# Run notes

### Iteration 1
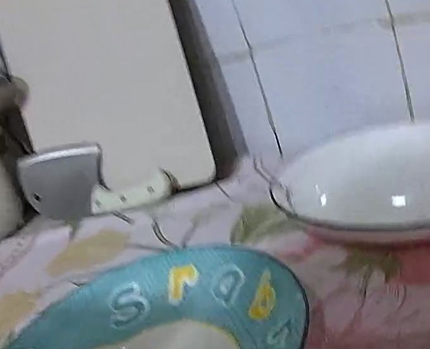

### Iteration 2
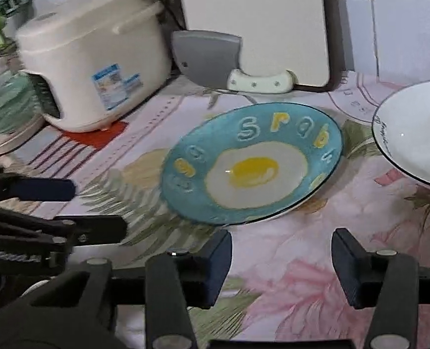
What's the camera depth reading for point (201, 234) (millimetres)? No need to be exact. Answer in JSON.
{"estimate_mm": 371}
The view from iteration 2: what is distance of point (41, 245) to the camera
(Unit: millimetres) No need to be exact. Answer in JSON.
{"estimate_mm": 178}

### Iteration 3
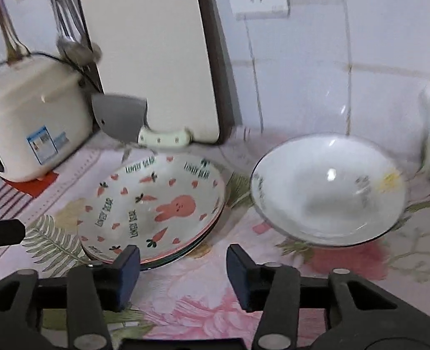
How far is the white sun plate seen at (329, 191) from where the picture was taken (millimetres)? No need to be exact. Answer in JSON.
{"estimate_mm": 402}
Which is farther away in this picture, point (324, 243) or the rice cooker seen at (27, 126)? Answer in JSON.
{"estimate": "rice cooker seen at (27, 126)"}
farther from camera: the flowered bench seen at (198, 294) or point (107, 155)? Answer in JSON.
{"estimate": "point (107, 155)"}
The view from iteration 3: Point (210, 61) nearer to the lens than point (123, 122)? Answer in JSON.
{"estimate": true}
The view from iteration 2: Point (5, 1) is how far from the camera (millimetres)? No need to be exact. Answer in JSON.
{"estimate_mm": 999}
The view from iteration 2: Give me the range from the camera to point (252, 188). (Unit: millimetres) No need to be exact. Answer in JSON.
{"estimate_mm": 387}
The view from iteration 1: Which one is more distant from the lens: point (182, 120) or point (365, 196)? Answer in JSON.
{"estimate": "point (182, 120)"}
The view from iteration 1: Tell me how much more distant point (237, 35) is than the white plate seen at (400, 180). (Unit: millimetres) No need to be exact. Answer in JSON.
{"estimate_mm": 110}
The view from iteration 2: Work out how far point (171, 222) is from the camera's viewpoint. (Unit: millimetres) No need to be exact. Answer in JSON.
{"estimate_mm": 400}
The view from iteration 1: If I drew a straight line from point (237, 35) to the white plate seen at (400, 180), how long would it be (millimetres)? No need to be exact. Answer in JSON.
{"estimate_mm": 235}
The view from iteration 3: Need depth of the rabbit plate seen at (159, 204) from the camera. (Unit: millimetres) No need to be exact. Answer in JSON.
{"estimate_mm": 425}
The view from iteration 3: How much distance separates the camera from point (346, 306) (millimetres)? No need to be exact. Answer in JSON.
{"estimate_mm": 71}
